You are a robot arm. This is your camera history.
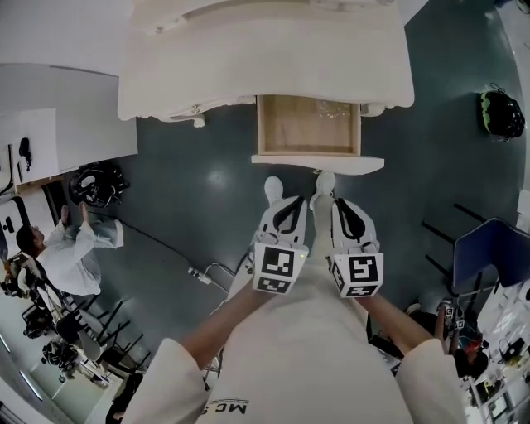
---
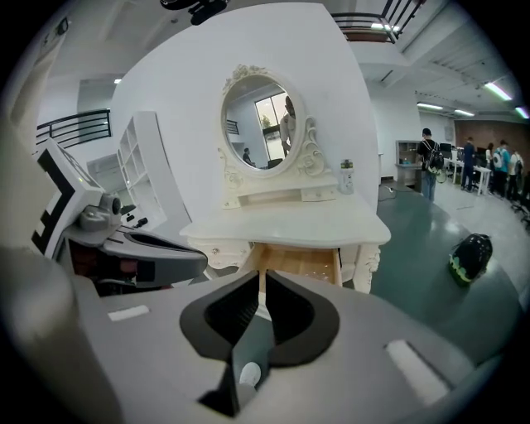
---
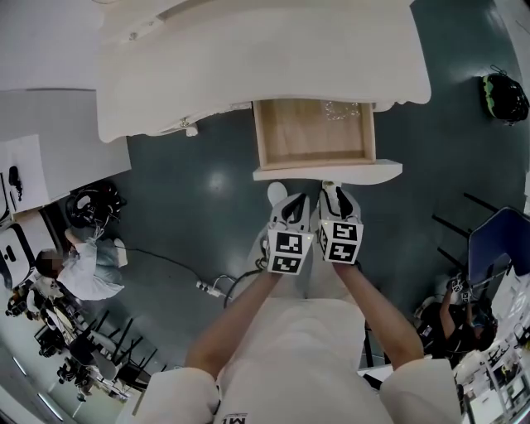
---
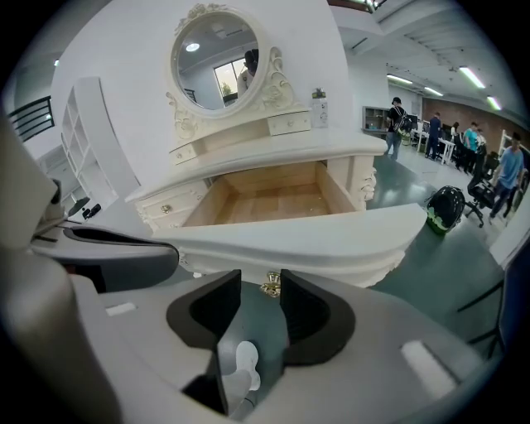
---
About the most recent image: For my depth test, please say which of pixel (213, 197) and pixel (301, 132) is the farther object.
Looks like pixel (301, 132).
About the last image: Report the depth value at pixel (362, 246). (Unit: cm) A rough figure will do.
Pixel (362, 246) sits about 10 cm away.
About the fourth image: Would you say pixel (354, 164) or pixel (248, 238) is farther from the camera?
Pixel (354, 164) is further.
